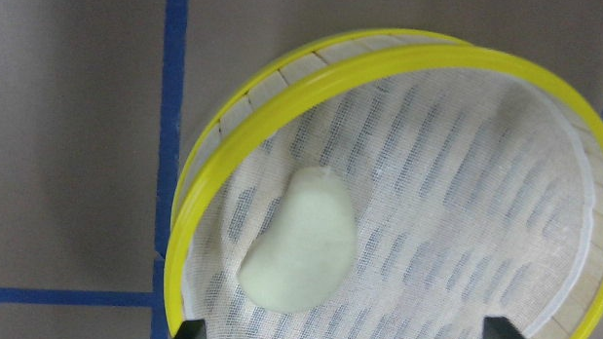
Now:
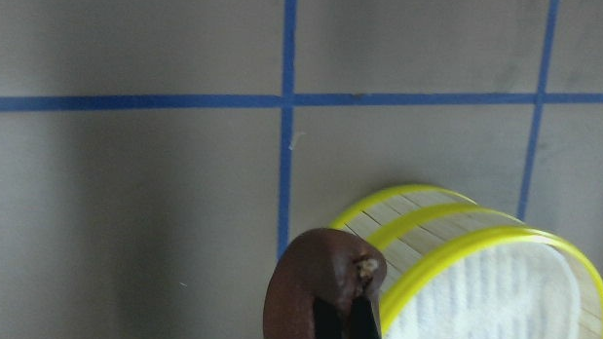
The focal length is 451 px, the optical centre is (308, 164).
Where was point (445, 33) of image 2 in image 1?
out of view
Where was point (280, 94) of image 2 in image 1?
out of view
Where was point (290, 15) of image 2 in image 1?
out of view
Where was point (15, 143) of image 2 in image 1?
out of view
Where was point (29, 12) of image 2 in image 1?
out of view
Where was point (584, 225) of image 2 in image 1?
out of view
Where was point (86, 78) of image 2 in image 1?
out of view
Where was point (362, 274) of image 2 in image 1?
moved
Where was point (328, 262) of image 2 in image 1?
moved
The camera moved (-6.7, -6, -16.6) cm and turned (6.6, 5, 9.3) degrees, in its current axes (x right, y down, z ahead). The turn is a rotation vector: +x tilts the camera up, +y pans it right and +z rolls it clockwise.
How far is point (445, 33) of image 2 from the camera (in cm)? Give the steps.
In image 1: out of view, so can't triangulate
Depth ≈ 37.8 cm
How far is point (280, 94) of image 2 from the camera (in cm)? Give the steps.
In image 1: out of view, so can't triangulate
Depth ≈ 35.0 cm
